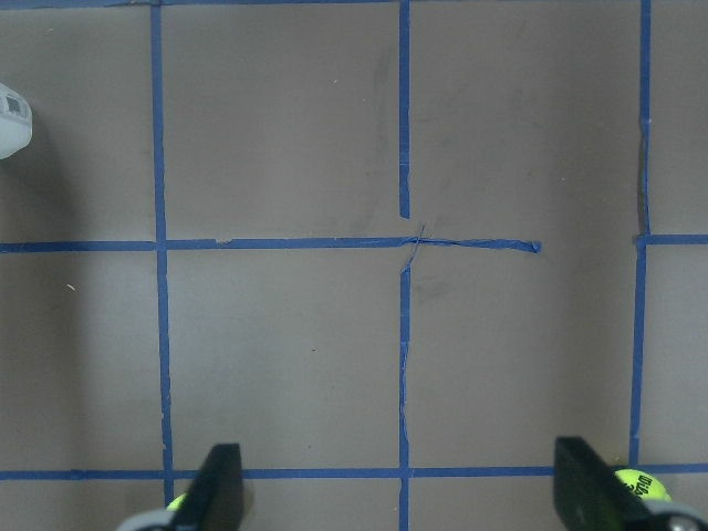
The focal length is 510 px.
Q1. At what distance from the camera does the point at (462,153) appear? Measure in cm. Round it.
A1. 51 centimetres

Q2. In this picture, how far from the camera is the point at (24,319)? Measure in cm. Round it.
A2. 52 centimetres

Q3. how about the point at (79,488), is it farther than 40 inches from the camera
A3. Nope

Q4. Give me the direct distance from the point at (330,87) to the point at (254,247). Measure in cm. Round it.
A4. 17 centimetres

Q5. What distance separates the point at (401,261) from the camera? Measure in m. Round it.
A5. 0.51 metres

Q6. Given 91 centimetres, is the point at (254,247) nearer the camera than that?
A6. Yep

